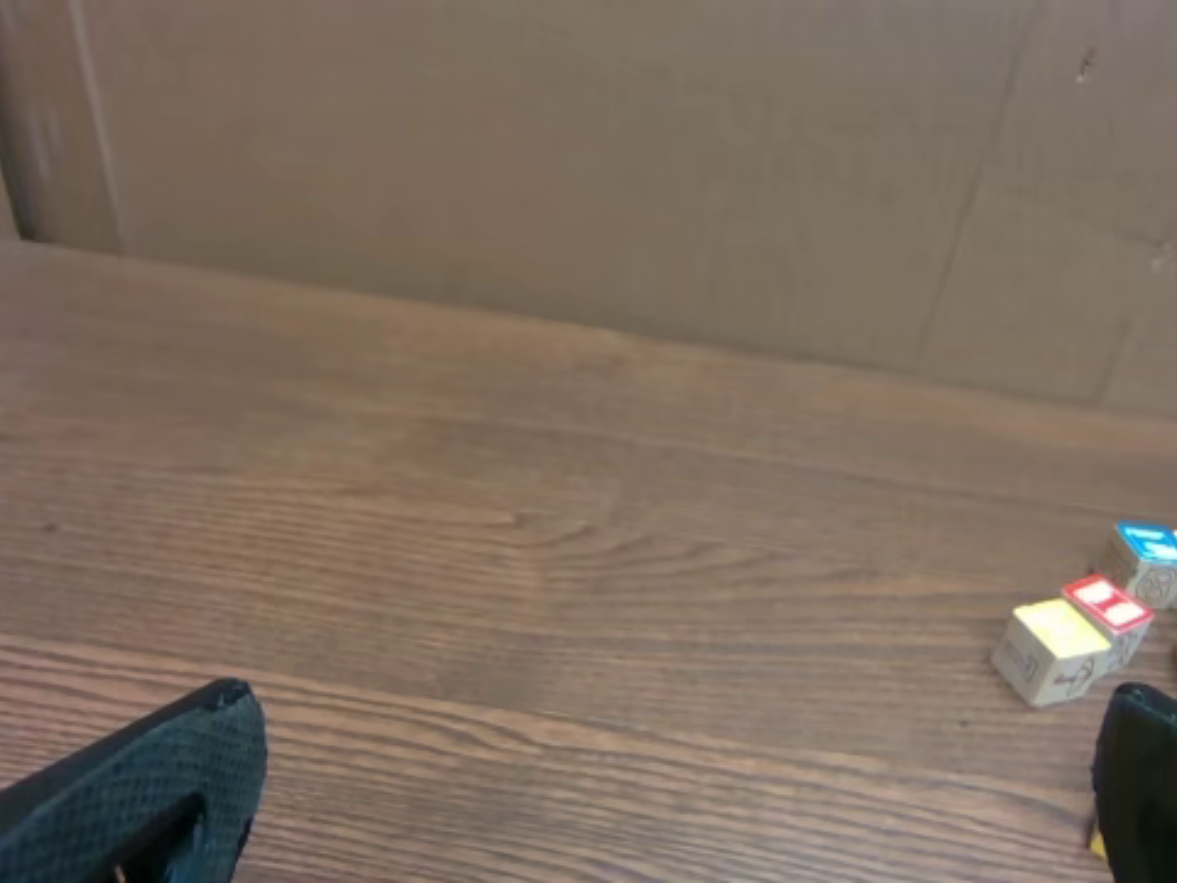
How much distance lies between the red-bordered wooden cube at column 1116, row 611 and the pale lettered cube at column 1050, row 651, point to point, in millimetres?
50
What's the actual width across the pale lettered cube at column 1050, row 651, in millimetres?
41
